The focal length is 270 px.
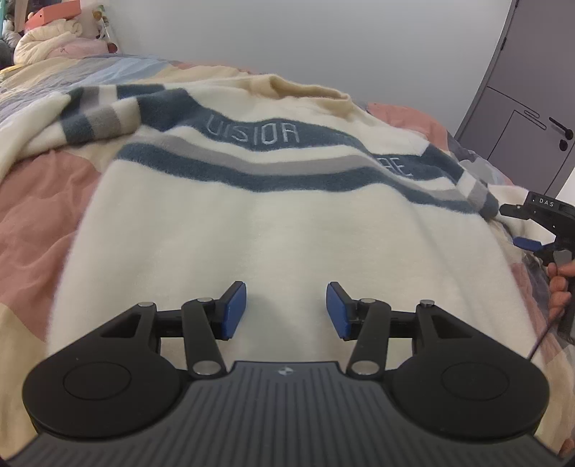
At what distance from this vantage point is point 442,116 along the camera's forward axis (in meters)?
1.467

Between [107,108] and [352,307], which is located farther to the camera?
[107,108]

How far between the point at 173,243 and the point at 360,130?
427 mm

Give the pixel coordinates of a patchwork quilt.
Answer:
[43, 187]

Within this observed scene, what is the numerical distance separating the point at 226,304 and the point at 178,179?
0.150 meters

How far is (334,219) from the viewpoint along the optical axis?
0.777 ft

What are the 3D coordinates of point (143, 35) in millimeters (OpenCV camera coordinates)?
(-864, -1158, 1128)

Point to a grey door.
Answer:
[532, 119]

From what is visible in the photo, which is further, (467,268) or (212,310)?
(467,268)

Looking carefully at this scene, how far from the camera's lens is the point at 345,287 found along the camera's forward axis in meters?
0.184

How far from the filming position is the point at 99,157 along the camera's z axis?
0.241m

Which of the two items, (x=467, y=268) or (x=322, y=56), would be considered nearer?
(x=467, y=268)

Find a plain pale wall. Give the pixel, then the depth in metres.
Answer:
[323,43], 1.235 metres

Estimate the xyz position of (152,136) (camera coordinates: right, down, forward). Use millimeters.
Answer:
(-146, -98, 251)

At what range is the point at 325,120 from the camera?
44.4 centimetres

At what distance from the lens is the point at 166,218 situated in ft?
0.603

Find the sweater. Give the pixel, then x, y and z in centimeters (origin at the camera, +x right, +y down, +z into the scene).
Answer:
(288,234), at (0.0, 0.4, 20.9)

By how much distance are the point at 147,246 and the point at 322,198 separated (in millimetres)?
162

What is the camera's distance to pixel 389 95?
55.95 inches

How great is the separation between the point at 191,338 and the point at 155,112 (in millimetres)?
309

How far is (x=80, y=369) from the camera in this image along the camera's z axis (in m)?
0.048
